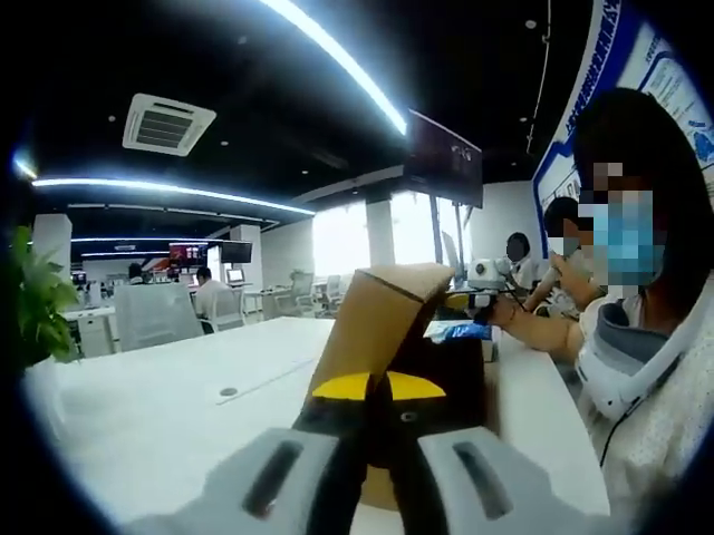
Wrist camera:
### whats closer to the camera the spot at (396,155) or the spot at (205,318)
The spot at (205,318)

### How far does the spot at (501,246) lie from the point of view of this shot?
About 390 cm

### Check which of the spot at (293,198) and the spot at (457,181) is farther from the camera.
The spot at (293,198)

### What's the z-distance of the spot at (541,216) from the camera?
About 338 cm

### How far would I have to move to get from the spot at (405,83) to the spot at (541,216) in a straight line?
About 329 cm

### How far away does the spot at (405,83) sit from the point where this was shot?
About 177 cm

